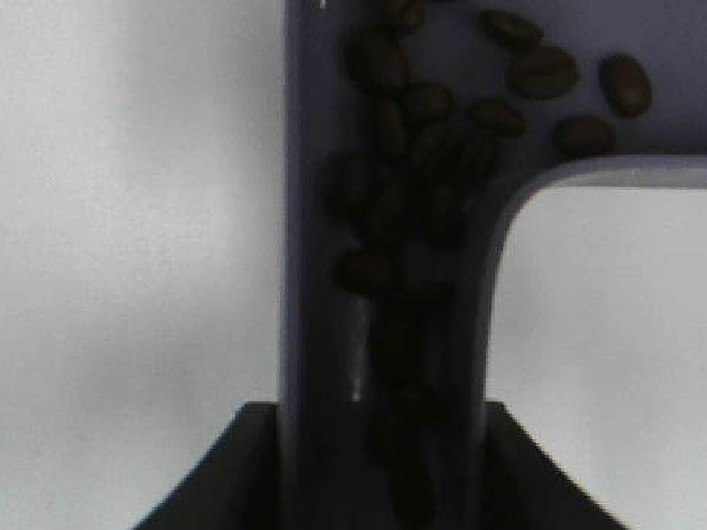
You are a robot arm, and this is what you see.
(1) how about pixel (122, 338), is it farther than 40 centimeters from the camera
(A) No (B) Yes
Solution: A
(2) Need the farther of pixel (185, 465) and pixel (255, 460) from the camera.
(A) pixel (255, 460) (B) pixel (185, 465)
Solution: B
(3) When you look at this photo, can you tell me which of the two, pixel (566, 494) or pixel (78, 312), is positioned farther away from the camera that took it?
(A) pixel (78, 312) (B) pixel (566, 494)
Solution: A
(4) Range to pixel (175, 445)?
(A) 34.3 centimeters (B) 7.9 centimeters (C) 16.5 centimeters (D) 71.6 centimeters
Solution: C
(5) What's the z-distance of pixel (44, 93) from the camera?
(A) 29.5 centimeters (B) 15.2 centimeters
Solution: B
